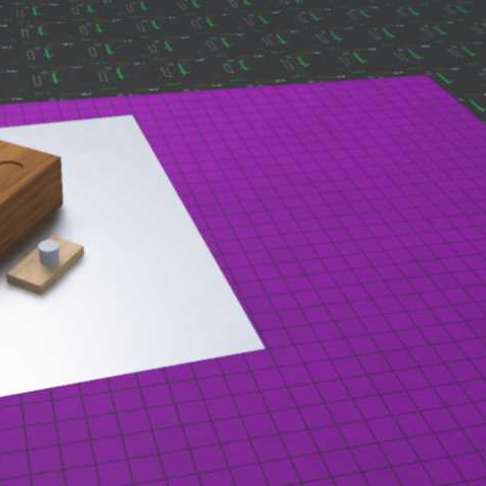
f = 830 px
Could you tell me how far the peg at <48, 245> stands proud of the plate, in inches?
0.7 inches
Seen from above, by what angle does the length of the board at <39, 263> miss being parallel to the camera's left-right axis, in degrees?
67°
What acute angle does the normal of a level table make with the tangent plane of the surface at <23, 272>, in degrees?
90°
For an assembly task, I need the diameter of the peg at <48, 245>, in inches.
0.7 inches
